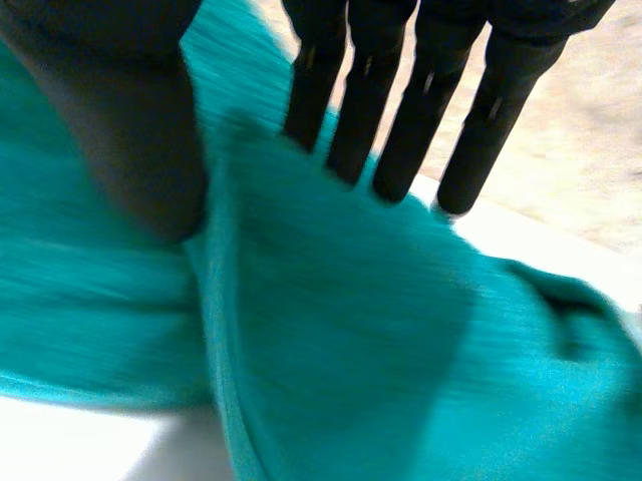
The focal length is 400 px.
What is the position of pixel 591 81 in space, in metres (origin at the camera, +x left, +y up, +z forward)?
(-0.345, 0.197, 0.493)

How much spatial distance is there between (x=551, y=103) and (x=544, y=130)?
3.5cm

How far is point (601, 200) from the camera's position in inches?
20.65

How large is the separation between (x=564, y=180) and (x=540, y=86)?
131 mm

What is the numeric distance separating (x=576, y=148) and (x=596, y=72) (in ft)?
0.308

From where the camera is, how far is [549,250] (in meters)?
0.438

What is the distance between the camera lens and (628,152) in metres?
0.498

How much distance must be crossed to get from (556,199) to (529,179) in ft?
0.149

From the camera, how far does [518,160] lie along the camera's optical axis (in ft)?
1.811

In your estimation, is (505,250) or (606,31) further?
(606,31)

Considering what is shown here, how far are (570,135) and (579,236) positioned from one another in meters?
0.141

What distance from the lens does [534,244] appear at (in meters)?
0.445

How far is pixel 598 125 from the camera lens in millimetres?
503

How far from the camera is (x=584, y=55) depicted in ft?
1.603

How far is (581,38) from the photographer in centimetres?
48.5

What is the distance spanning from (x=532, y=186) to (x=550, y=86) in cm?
13.3

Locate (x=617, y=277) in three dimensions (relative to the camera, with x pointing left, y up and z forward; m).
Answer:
(-0.329, -0.044, 0.430)

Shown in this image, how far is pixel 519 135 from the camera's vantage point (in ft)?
1.779

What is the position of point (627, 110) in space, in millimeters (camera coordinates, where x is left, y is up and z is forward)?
(-386, 158, 487)

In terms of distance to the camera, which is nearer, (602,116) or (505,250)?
(505,250)
